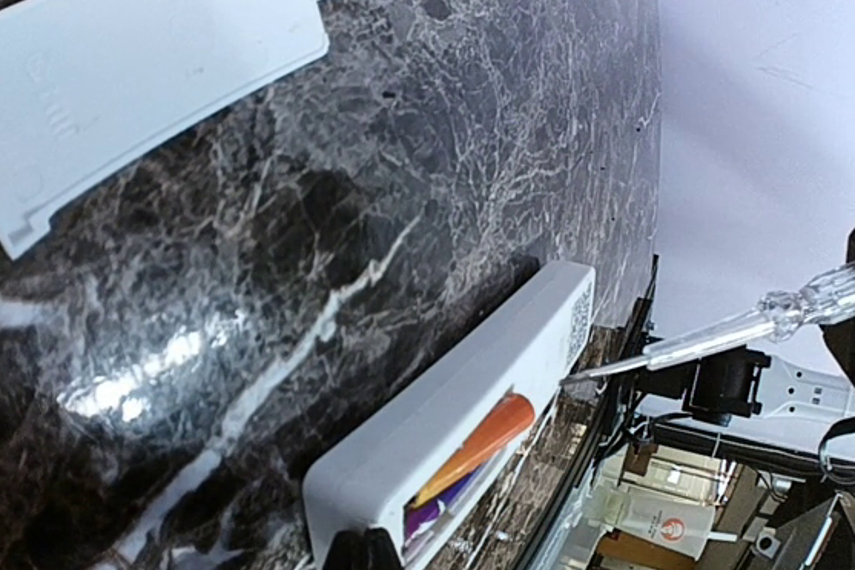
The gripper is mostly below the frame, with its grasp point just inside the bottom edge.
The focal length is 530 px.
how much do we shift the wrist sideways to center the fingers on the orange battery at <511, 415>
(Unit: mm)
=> 37 millimeters right.
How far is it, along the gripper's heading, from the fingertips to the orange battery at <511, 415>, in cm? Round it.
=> Approx. 4 centimeters.
